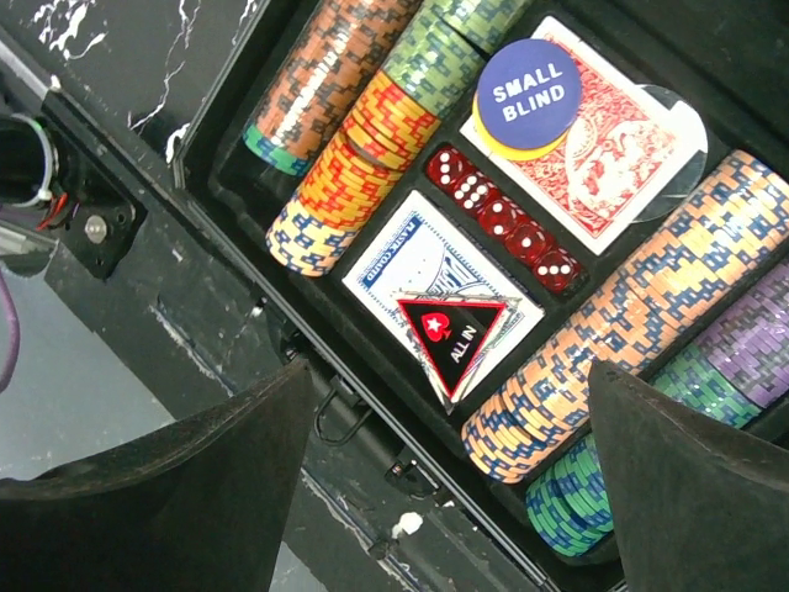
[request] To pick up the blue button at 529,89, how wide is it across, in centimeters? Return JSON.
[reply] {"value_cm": 4.6}
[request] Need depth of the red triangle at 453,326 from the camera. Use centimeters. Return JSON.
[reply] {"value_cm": 26.5}
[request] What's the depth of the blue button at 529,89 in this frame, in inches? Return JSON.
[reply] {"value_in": 9.3}
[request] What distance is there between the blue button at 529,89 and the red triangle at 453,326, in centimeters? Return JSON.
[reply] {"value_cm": 11.5}
